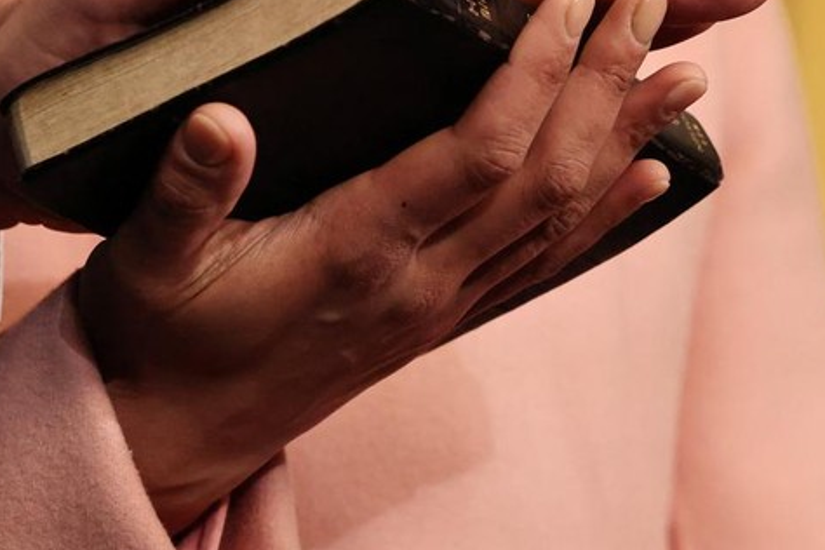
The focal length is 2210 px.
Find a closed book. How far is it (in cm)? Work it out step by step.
Position in the image: (305, 82)
Opposite edges: (7, 103), (686, 114)
Size in the image = sqrt((686 - 7)^2 + (114 - 103)^2) = 679 px
True size ≈ 13.9 cm
Distance = focal length * true size / size in the image = 2210 * 13.9 / 679 = 45.2 cm
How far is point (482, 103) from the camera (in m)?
0.46
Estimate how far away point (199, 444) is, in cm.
50.8
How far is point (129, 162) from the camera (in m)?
0.47
